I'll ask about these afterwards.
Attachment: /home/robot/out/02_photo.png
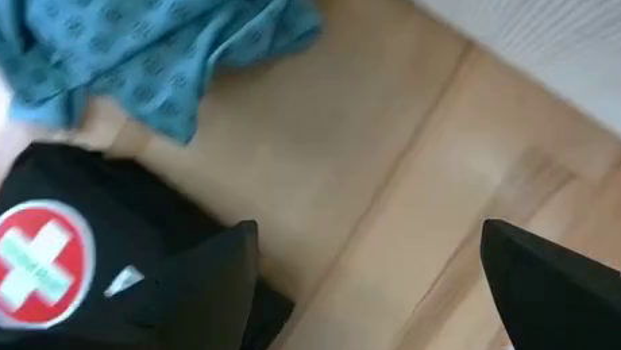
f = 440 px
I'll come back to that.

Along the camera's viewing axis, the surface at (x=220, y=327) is 3 inches out.
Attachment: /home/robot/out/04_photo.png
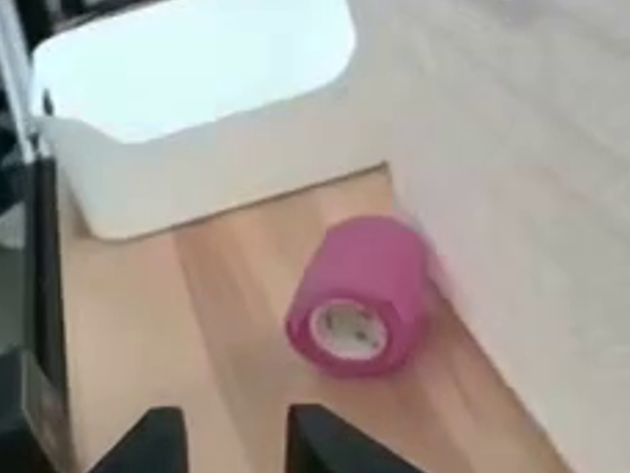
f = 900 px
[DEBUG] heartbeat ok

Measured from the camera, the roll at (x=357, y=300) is 13 inches away.
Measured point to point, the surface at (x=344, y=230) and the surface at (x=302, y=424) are 11 inches apart.
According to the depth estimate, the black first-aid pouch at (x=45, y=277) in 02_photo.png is 9 inches from the camera.
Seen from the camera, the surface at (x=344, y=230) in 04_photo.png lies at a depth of 15 inches.
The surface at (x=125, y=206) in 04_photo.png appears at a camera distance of 19 inches.
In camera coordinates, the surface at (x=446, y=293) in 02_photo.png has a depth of 10 inches.
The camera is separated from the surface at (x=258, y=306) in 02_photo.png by 10 inches.
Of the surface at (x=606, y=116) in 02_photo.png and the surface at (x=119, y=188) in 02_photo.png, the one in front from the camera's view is the surface at (x=606, y=116) in 02_photo.png.
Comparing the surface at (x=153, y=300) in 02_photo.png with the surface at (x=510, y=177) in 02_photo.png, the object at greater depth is the surface at (x=510, y=177) in 02_photo.png.
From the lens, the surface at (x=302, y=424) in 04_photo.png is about 4 inches away.
